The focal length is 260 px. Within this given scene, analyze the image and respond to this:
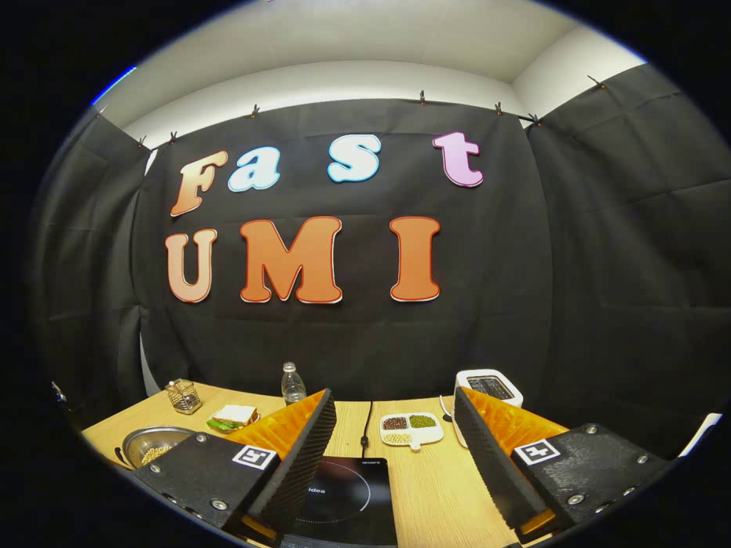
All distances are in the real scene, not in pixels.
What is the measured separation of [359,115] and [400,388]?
3.924 feet

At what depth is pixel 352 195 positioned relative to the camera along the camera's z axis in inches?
32.12

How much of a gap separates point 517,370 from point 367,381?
566 mm

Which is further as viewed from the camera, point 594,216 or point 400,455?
point 594,216

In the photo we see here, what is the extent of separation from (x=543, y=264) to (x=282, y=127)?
1.23 m

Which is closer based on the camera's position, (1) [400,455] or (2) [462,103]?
(1) [400,455]

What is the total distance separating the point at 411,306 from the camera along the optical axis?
78.6 centimetres

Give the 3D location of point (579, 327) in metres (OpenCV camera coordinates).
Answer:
(0.787, 0.221, 0.658)

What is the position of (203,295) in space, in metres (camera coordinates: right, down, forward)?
(-0.597, 0.082, 0.781)

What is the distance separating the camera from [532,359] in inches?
29.84

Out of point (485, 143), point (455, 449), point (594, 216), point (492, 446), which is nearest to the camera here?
point (492, 446)

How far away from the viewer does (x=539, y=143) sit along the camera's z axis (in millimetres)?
809

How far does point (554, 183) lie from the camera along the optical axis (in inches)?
30.12

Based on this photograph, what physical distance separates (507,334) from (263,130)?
4.402 feet

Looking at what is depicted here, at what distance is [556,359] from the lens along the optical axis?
72.1cm

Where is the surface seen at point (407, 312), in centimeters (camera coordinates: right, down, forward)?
(13.4, 14.0, 78.5)

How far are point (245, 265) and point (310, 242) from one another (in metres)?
0.25

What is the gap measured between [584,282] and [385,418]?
86.1cm

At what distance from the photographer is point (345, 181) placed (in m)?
0.82

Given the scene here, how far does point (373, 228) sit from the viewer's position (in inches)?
31.75

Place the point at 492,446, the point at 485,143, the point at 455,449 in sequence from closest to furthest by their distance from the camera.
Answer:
the point at 492,446 < the point at 455,449 < the point at 485,143

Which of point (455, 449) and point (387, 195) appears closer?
point (455, 449)

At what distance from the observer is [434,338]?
776mm
